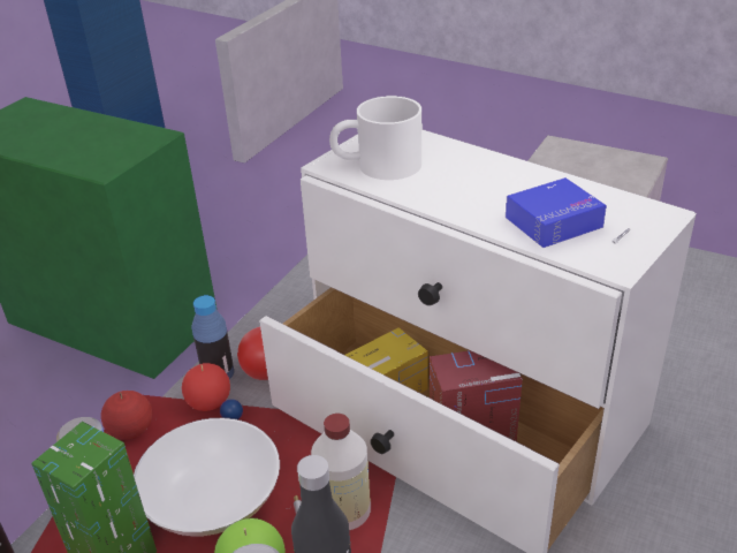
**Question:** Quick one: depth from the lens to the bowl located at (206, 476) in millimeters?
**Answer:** The distance from the camera to the bowl located at (206, 476) comes out to 1103 millimetres.

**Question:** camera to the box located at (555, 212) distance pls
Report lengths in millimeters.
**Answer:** The scene depth at the box located at (555, 212) is 913 millimetres.

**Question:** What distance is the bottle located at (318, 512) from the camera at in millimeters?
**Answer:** The z-distance from the camera to the bottle located at (318, 512) is 829 millimetres.

